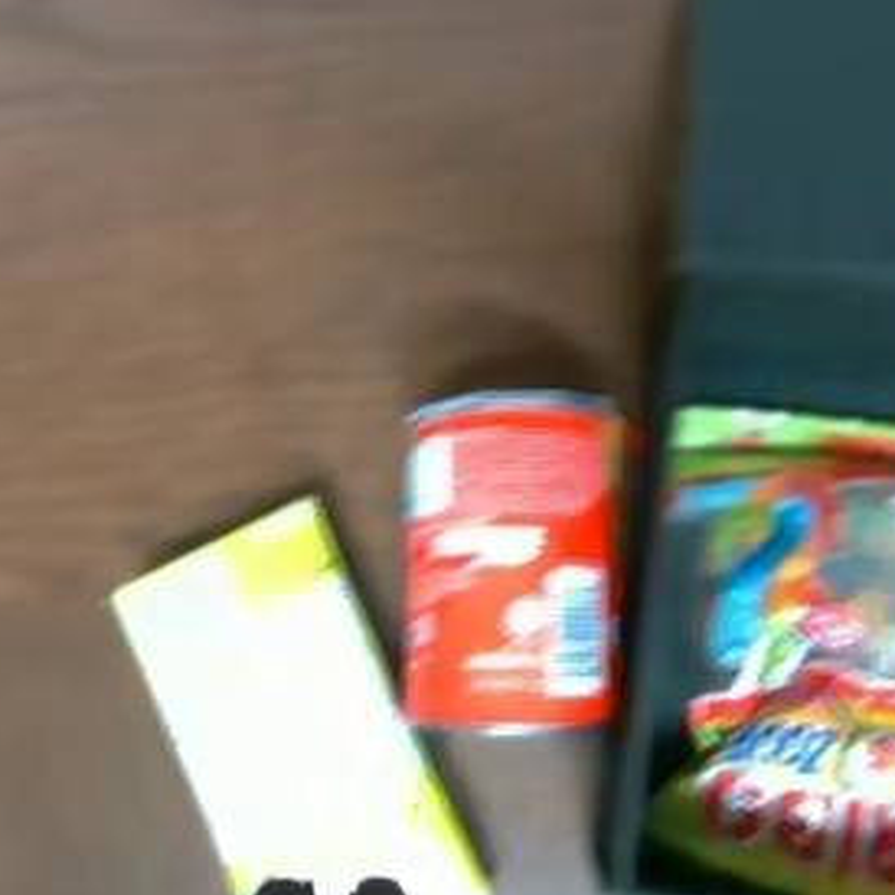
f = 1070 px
For the red can at column 514, row 566, the stationary target, which direction must the green-yellow carton at column 292, row 743 be moved horizontally in the image?
right
Given a maximum jaw aperture of 1 in, is the red can at column 514, row 566 too wide to be grasped between the jaws? Reply YES or NO.
YES
Given the green-yellow carton at column 292, row 743, is the red can at column 514, row 566 down or up from it in the picture?
up
